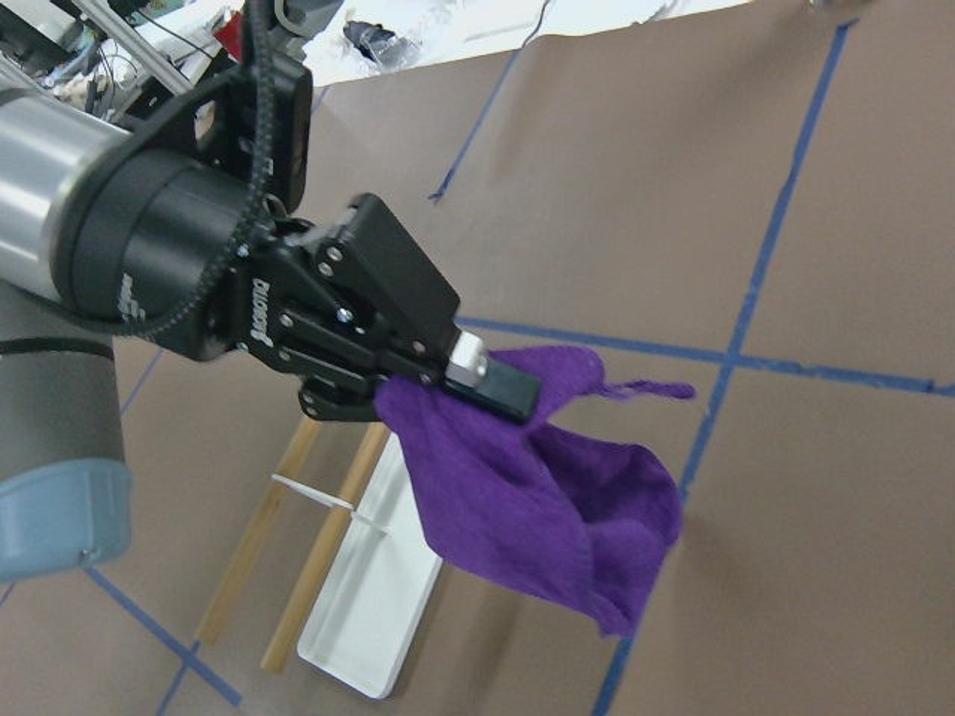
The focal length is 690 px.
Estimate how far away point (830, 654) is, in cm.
39.3
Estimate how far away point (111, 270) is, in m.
0.25
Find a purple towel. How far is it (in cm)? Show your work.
Location: (558, 515)
Opposite edges: (486, 578), (569, 347)
Span in the image = √((569 - 486)² + (578 - 347)²) = 245 px
Real span ≈ 10.4 cm
Depth = focal length · real span / span in the image = 690 · 10.4 / 245 = 29.3 cm
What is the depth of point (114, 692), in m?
0.70
